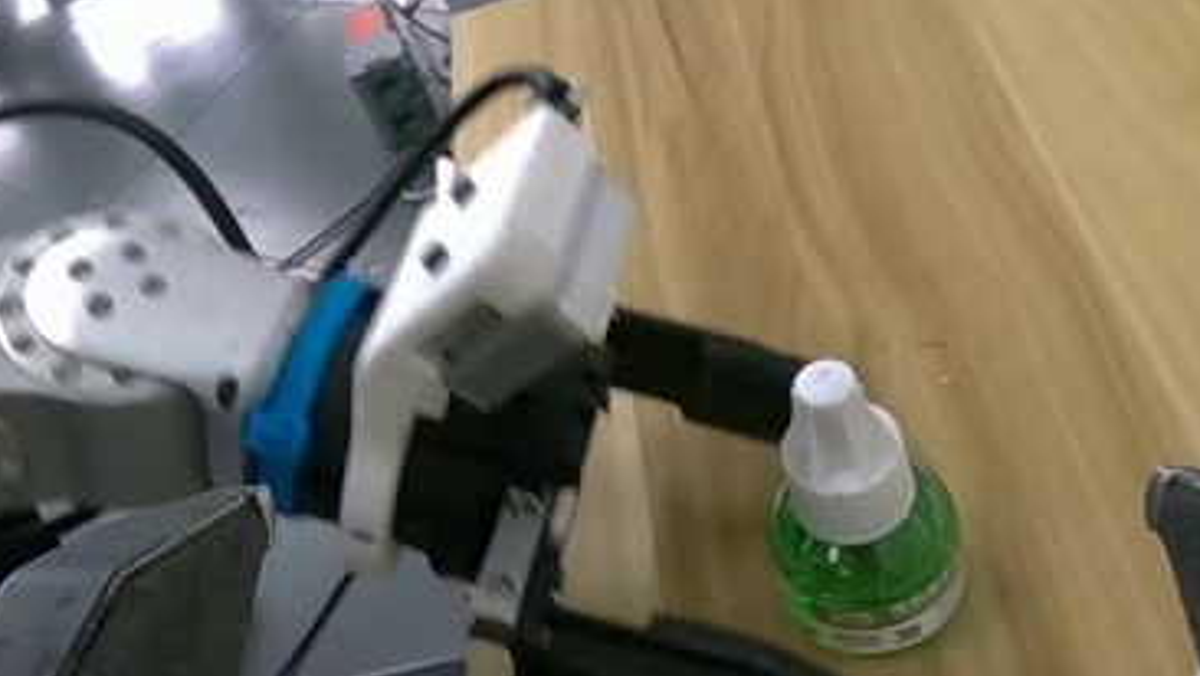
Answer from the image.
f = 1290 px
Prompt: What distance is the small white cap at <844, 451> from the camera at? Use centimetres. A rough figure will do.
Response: Approx. 27 centimetres.

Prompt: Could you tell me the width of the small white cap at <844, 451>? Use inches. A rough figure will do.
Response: Approx. 1 inch.

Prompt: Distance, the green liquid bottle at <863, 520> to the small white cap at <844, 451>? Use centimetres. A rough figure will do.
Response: Approx. 2 centimetres.

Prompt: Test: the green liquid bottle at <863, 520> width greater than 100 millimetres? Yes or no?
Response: No.

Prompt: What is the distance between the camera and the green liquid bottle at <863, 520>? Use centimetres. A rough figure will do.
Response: Approx. 28 centimetres.

